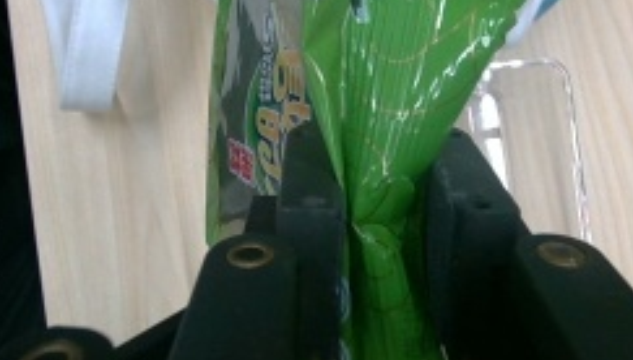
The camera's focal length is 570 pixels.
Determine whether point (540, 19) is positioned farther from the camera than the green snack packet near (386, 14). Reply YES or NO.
YES
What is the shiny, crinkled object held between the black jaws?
It is a green plastic packet, which looks like snack packaging.
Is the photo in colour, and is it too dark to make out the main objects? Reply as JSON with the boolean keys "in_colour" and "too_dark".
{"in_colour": true, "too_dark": false}
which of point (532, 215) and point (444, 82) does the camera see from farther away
point (532, 215)
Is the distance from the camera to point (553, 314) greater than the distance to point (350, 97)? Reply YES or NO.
NO
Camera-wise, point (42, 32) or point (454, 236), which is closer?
point (454, 236)
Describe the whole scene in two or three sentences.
A black two-jawed gripper is holding a shiny green packet with printed lettering above a light wood-grain surface. A clear, transparent object with rounded corners lies to the right, and a pale strap-like item is at the upper left.
